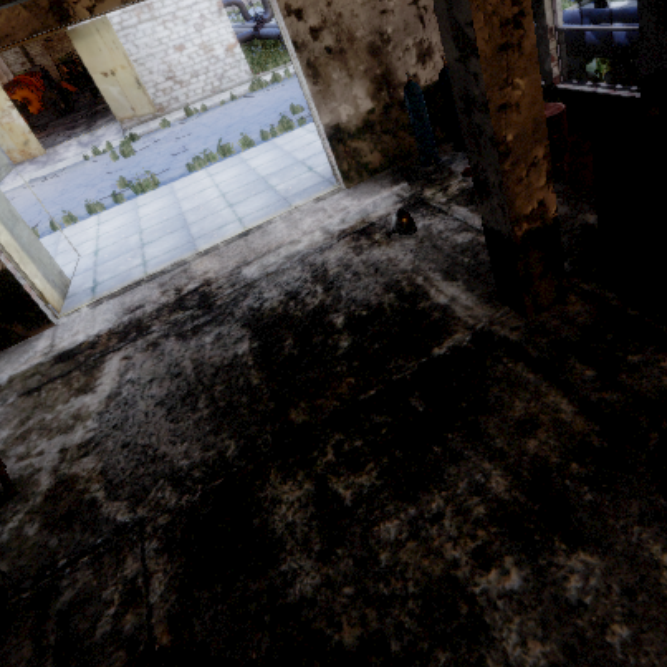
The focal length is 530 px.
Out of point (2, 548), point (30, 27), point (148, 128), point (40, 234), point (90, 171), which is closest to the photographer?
point (2, 548)

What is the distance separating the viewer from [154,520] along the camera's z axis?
526 cm

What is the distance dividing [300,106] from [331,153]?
8.12m

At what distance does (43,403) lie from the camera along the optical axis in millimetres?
7723

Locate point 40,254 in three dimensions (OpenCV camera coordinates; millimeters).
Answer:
(-5206, -1477, 10307)

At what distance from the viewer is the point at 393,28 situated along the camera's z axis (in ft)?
29.5

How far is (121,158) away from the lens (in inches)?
774

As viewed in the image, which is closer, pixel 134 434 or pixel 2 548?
pixel 2 548

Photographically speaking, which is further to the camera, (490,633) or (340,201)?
(340,201)

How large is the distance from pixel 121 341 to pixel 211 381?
237 cm

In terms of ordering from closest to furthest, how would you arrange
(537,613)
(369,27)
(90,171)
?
(537,613), (369,27), (90,171)

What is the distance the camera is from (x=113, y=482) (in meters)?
5.91

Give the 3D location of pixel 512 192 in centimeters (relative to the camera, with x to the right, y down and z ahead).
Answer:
(164, -129, 460)

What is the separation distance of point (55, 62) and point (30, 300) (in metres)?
73.0

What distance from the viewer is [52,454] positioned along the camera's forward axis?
670 centimetres

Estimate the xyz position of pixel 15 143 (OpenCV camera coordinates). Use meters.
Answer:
(-13.03, -8.02, 23.60)

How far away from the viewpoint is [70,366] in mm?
8288

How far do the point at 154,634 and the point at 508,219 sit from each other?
447 centimetres

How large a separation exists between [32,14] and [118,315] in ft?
14.3

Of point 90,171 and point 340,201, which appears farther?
point 90,171

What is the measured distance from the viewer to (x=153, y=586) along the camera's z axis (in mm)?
4692

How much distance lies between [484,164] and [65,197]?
16562 mm

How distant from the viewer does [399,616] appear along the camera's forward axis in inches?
145
